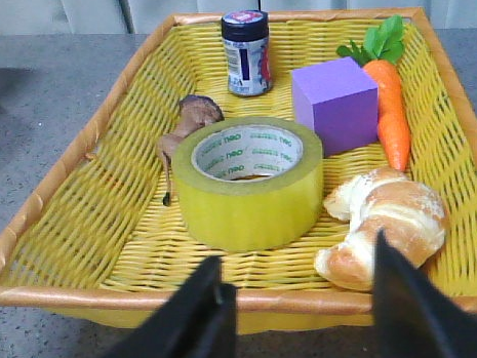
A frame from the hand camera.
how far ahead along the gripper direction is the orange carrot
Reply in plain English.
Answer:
13.3 inches along the approach axis.
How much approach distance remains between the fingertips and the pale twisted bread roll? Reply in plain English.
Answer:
6.5 inches or so.
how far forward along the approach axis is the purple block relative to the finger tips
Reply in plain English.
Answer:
Roughly 12.2 inches.
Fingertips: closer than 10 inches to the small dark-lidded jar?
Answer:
no
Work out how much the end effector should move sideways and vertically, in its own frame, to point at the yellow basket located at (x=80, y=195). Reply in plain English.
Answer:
It's 5.9 inches left and 3.2 inches down.
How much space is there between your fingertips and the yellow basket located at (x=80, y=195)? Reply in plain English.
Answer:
Looks like 10.9 inches.
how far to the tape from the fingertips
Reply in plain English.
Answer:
Around 8.8 inches to the tape.
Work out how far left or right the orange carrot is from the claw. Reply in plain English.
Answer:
3.2 inches right, more or less.
